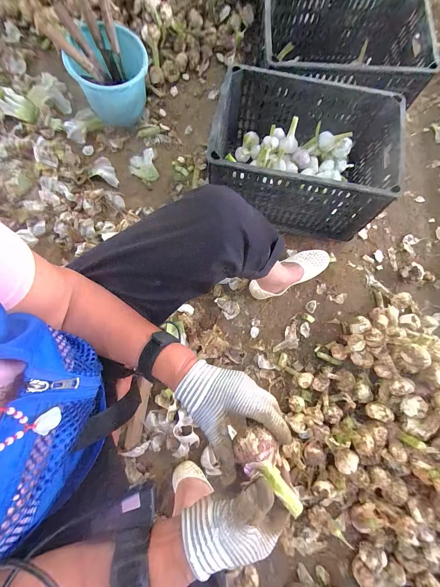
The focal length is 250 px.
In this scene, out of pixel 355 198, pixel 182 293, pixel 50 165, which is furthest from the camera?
pixel 50 165

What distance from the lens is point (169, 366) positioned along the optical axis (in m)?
0.320

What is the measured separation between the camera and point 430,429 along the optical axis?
564 millimetres

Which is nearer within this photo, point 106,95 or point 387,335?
point 387,335

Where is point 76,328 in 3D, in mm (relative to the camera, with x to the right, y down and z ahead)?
(-181, 44, 317)

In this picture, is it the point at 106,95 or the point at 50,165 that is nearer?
the point at 106,95

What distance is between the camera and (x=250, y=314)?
29.11 inches

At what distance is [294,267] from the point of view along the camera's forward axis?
67.9 cm

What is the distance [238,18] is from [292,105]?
0.478 meters

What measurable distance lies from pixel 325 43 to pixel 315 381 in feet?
3.449

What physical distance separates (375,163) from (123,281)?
716 millimetres

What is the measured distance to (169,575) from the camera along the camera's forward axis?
24.4 cm

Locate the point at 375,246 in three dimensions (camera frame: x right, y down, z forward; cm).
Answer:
(47.2, -14.2, 76.1)

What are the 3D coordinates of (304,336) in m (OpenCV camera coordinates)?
(0.241, 0.122, 0.719)

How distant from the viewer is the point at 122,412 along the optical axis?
34.9cm

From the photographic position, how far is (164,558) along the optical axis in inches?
9.89

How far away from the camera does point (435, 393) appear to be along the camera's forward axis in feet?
1.875

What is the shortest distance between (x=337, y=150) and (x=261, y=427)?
2.521 feet

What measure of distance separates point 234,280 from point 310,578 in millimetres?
724

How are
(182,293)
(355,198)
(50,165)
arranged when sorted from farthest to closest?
(50,165) → (355,198) → (182,293)

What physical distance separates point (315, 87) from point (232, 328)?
67.0 centimetres

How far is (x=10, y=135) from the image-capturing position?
751mm

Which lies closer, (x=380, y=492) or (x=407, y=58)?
(x=380, y=492)
